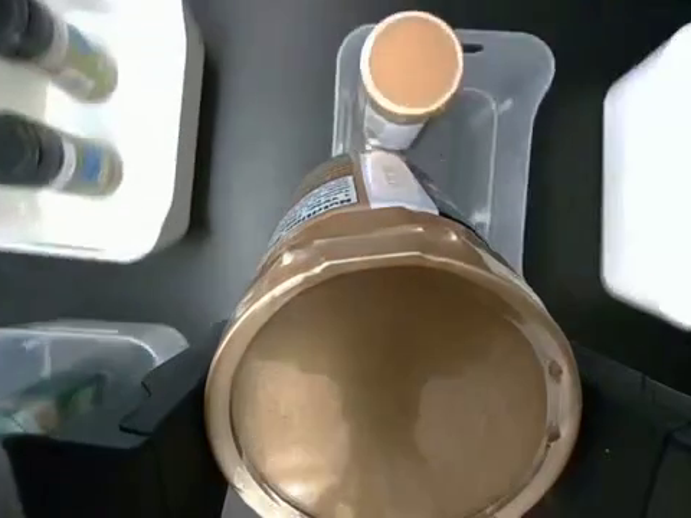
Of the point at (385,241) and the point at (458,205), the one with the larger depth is the point at (458,205).
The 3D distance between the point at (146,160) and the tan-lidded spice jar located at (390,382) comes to 36 centimeters.
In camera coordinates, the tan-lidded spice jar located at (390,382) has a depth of 8 centimeters.
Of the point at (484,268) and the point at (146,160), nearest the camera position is the point at (484,268).
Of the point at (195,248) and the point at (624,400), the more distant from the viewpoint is the point at (195,248).
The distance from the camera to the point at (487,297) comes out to 7 centimeters.
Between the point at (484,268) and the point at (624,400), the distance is 3 centimeters.
